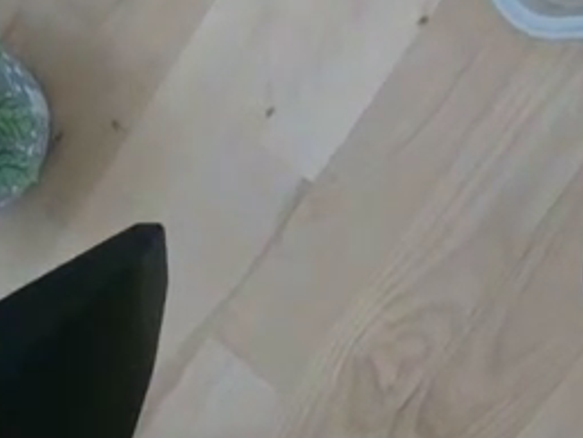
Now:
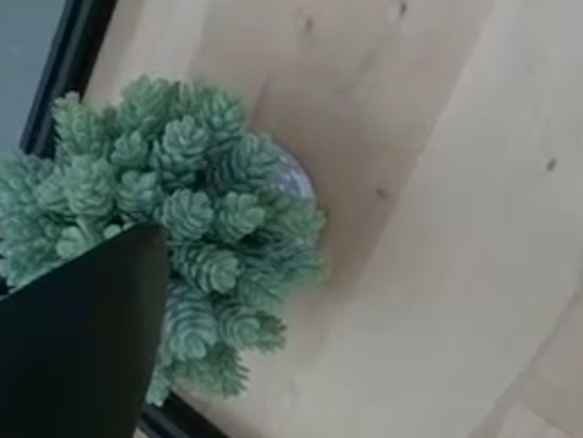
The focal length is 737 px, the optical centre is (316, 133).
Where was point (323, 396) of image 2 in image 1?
hidden
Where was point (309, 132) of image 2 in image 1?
[55, 57]
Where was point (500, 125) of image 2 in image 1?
[231, 71]
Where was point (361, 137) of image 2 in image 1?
[104, 67]
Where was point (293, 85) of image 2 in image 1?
[47, 9]
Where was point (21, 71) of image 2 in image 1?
out of view
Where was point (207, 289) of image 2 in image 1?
out of view
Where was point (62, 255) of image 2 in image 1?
out of view
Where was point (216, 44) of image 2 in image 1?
out of view
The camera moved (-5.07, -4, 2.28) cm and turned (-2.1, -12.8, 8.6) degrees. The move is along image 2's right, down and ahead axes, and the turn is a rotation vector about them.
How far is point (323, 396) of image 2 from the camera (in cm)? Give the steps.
Same point in image 1: hidden, so can't triangulate
Depth by eye ~ 39.0 cm
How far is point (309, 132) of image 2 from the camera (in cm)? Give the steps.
Same point in image 1: (55, 57)
Lens distortion: small
With the camera's turn undone = (55, 57) rotated by (2.1, 12.8, -8.6) degrees = (218, 60)
Parallax in x = 218 - 309 = -91 px
Pixels from centre = 218 - 316 = -98 px
Depth = (focal length * move right - pixels from centre * move ahead) / parallax = (737 * (-5.07) - (-98) * 2.28) / (-91) = (-3736.59 - (-223.44)) / (-91) = -3513.15 / (-91) = 38.6 cm
